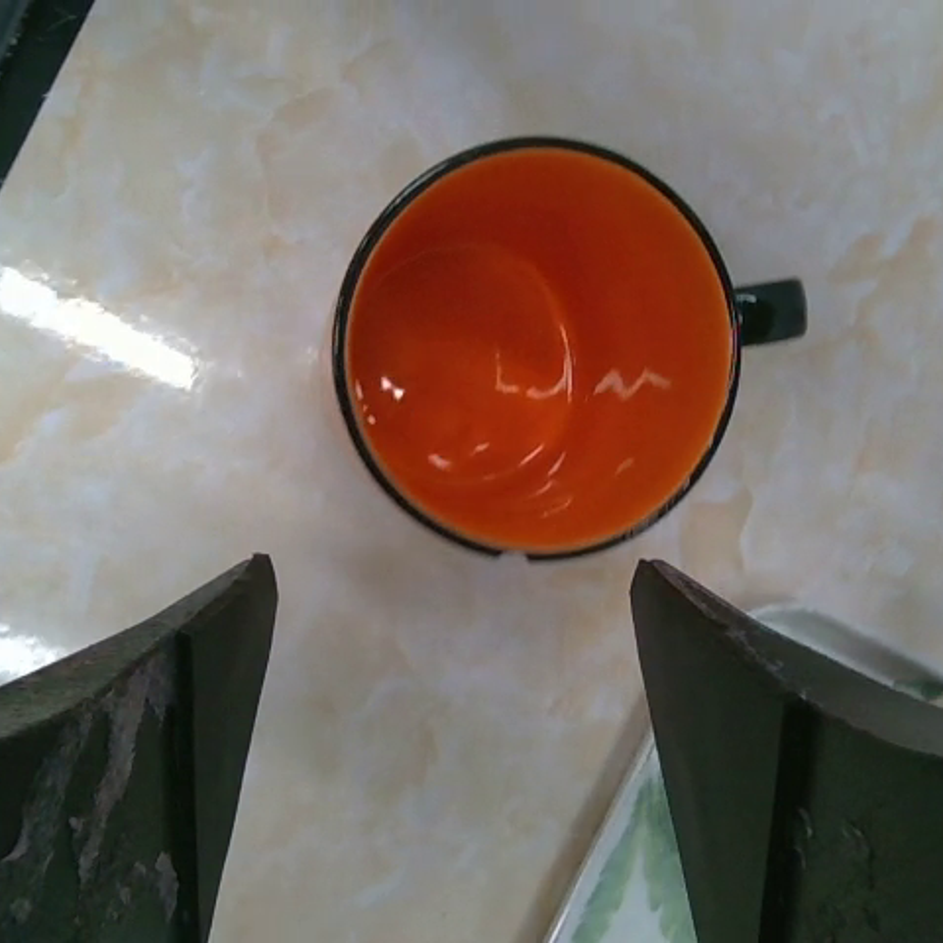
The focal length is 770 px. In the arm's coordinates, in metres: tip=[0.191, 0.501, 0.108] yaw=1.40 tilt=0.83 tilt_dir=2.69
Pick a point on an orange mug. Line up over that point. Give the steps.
Orange mug: at (545, 325)
Where the gripper would land: (369, 517)
Offset right in the picture ≈ 0.052 m
Offset up in the picture ≈ 0.060 m
Picture right, in the arm's axes = (cos(yaw), sin(yaw)) = (cos(1.40), sin(1.40)) = (0.170, 0.985)
Picture up, in the arm's axes = (-sin(yaw), cos(yaw)) = (-0.985, 0.170)
Move = offset right * picture right + offset up * picture up = 0.052 * (0.170, 0.985) + 0.060 * (-0.985, 0.170) = (-0.050, 0.061) m
Target = tip + move = (0.191, 0.501) + (-0.050, 0.061) = (0.141, 0.562) m
Length of the move = sqrt((-0.050)^2 + 0.061^2) = 0.079 m
Lined up before the move (within 0.02 m)? 0.079 >= 0.02, so no
